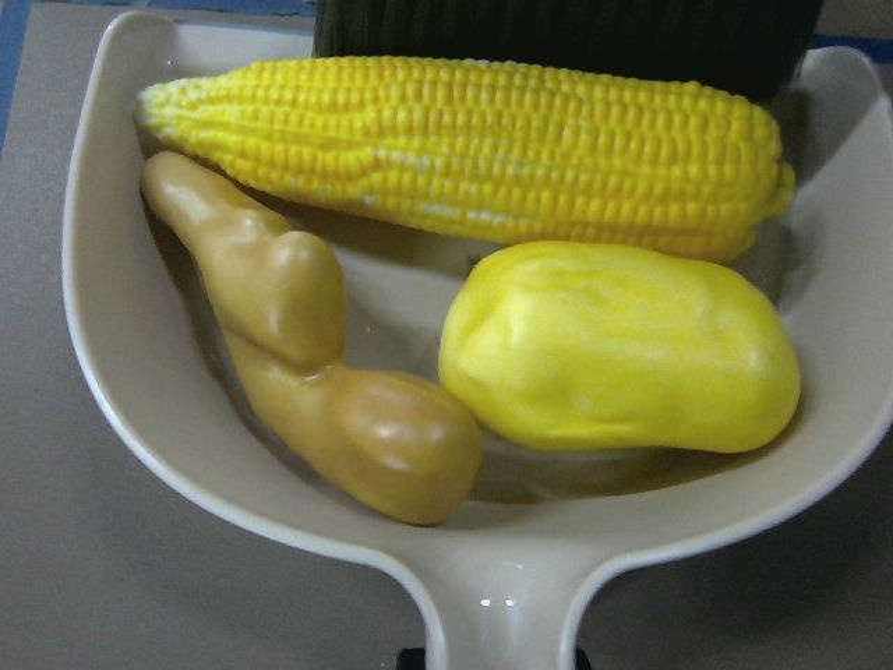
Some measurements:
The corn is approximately 4.7 cm in width.
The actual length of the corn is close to 18.9 cm.
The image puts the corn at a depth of 17.1 cm.
